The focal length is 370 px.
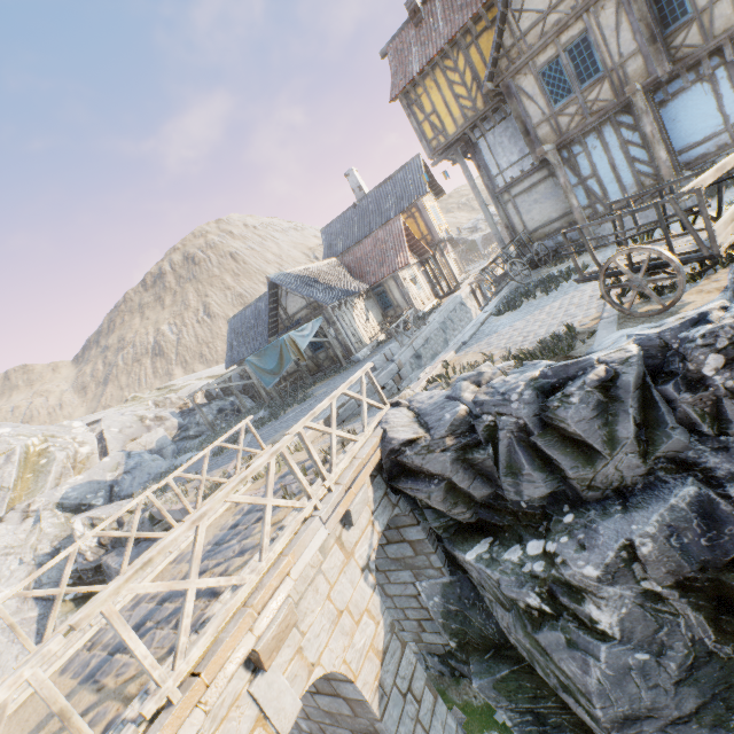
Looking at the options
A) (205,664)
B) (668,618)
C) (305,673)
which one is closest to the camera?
(205,664)

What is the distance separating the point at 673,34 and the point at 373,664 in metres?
18.2

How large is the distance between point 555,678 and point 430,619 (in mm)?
3279

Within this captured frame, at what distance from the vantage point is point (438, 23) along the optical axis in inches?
609

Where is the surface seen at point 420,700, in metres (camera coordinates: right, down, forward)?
(0.86, 5.38, 5.93)

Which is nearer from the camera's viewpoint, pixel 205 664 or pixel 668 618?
pixel 205 664

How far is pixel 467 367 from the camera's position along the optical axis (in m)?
8.00

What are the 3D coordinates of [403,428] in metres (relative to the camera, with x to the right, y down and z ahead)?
(0.69, 1.17, 7.00)

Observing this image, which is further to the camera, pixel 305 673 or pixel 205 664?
pixel 305 673

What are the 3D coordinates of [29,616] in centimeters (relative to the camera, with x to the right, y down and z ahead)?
(-1260, 930, 1369)

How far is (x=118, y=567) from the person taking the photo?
12.2 meters

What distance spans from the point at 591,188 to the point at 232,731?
16881 millimetres

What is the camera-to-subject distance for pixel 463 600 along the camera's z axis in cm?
777

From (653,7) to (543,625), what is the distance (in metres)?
17.0

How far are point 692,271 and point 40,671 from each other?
951 cm

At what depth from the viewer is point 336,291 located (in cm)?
2092

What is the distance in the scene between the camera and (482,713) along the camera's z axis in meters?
7.86

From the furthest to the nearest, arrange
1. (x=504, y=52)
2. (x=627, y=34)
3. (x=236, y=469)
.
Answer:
(x=504, y=52) → (x=627, y=34) → (x=236, y=469)

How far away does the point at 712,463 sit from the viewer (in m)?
4.66

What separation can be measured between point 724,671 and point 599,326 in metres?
5.18

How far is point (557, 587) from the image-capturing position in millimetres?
5598

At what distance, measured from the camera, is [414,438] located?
6.67 meters

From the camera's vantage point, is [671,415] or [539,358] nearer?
[671,415]
